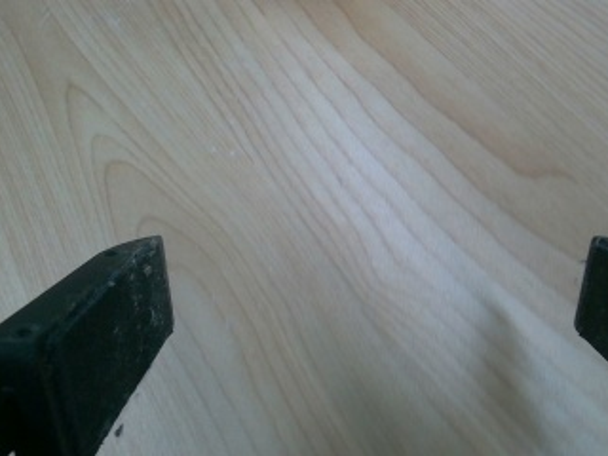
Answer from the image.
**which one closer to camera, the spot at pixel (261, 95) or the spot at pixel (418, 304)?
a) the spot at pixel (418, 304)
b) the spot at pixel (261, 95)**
a)

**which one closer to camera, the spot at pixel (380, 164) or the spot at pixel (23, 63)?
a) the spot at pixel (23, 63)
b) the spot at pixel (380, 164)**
b)

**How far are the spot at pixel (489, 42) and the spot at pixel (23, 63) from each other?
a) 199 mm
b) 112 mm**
a)

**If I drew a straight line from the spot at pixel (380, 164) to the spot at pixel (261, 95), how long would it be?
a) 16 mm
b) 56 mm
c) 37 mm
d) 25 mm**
b)

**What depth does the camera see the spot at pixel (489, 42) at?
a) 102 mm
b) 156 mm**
b)

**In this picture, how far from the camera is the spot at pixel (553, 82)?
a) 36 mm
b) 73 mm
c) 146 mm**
c)

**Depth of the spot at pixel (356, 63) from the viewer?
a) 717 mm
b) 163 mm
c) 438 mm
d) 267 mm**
b)

